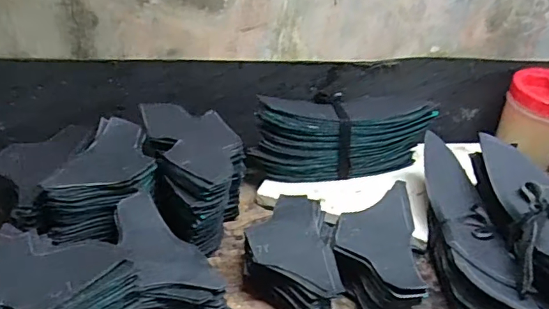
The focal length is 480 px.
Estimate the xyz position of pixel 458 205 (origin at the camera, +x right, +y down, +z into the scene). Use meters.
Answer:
(0.217, 0.060, 0.567)

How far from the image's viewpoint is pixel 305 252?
20.00 inches

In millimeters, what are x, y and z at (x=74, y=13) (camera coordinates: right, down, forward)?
(-252, -178, 607)

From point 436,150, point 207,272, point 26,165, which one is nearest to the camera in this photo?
point 207,272

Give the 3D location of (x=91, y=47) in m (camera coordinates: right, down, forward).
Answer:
(-0.242, -0.141, 0.637)

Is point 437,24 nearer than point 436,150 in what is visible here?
No

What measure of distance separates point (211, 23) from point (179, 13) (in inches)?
1.75

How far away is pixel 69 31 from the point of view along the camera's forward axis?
0.619 metres

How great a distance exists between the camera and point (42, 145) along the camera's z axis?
58.5 cm

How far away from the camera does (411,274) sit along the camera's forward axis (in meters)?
0.483

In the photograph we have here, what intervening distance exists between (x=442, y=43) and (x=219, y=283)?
502 millimetres

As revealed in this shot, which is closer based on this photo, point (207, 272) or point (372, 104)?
point (207, 272)

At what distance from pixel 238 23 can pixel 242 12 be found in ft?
0.050

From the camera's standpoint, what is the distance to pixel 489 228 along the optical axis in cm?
54.2

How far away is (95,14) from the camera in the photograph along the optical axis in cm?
61.3

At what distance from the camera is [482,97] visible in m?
0.784

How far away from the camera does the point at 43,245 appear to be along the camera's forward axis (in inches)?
16.64

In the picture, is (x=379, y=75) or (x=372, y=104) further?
(x=379, y=75)

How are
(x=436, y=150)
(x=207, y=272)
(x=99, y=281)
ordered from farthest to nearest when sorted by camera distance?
(x=436, y=150)
(x=207, y=272)
(x=99, y=281)

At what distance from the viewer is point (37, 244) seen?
418 millimetres

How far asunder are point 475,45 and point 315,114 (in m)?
0.291

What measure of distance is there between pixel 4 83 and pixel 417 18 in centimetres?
57.6

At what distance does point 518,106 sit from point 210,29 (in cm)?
46.0
